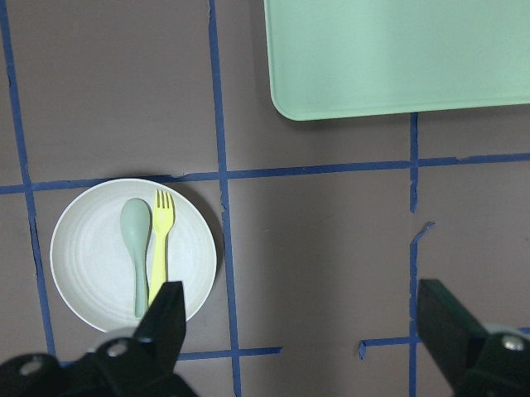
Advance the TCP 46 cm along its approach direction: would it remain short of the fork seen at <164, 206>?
Nope.
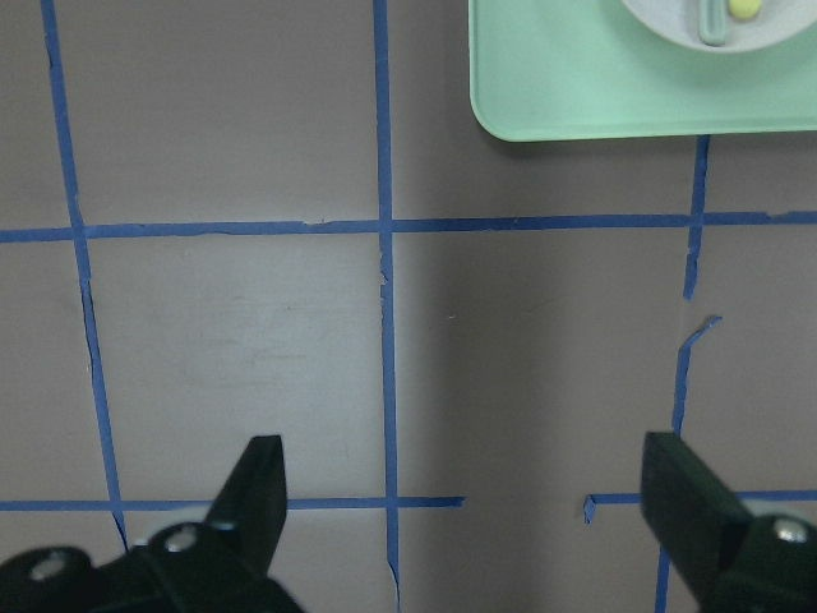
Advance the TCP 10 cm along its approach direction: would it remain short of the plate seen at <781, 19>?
Yep.
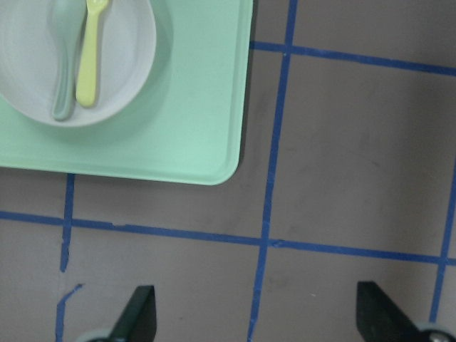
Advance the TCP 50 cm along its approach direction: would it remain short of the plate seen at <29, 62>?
Nope.
